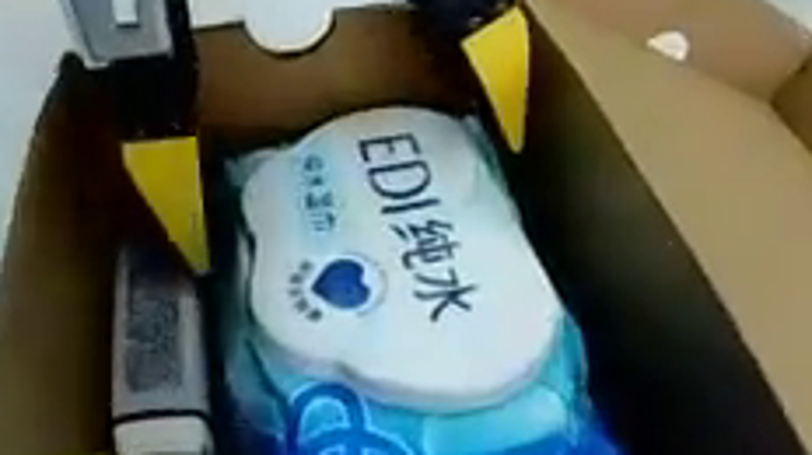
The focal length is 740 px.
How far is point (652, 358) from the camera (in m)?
0.17
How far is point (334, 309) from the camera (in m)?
0.17
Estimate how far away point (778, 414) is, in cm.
12.5
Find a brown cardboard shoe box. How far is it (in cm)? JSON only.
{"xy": [768, 264], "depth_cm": 17.4}
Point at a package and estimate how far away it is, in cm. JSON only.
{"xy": [404, 355], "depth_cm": 16.3}
